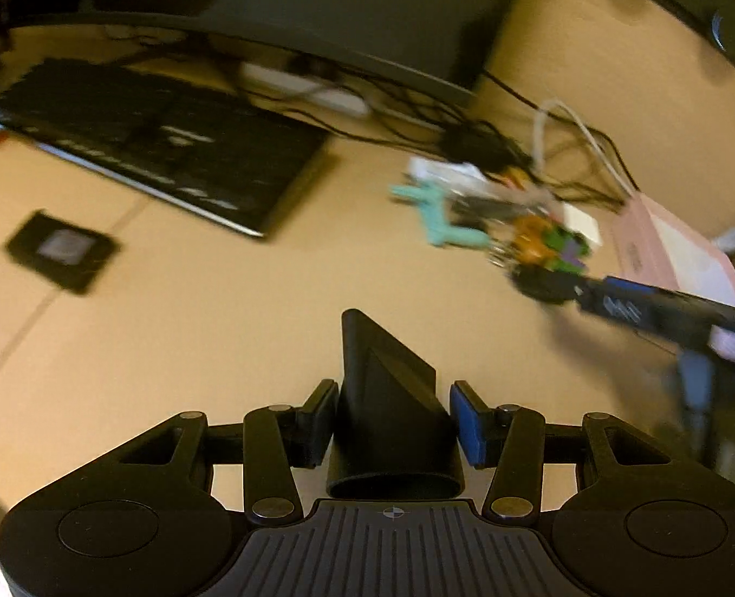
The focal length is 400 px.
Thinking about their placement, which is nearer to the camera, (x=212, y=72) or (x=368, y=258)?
(x=368, y=258)

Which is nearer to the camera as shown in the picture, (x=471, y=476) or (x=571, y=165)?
(x=471, y=476)

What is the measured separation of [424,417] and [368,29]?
14.11 inches

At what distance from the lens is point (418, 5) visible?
0.987 ft

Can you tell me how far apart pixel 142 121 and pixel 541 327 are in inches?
15.46

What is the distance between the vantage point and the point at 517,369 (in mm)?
276

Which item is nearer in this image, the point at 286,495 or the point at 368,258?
the point at 286,495

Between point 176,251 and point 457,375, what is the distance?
216mm

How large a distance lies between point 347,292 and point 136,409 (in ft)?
0.529

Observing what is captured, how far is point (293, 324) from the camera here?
10.09 inches

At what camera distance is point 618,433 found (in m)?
0.078

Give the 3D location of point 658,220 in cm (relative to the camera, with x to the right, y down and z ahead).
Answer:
(38.5, -10.5, 43.1)

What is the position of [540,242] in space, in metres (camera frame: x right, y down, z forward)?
(0.161, -0.052, 0.352)

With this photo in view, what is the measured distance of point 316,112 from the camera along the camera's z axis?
0.453 m

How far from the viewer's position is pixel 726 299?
0.396m

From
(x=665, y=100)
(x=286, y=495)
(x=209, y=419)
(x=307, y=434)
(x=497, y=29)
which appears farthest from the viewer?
(x=665, y=100)

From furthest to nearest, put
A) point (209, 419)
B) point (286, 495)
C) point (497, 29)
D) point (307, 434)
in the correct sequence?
point (497, 29)
point (209, 419)
point (307, 434)
point (286, 495)

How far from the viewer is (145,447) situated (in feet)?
0.248

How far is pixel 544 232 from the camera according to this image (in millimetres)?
351

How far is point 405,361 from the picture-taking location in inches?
6.03

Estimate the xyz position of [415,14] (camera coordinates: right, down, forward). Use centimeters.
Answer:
(4.1, -26.3, 30.7)

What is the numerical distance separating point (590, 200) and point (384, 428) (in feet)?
1.685

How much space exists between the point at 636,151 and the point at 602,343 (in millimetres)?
314
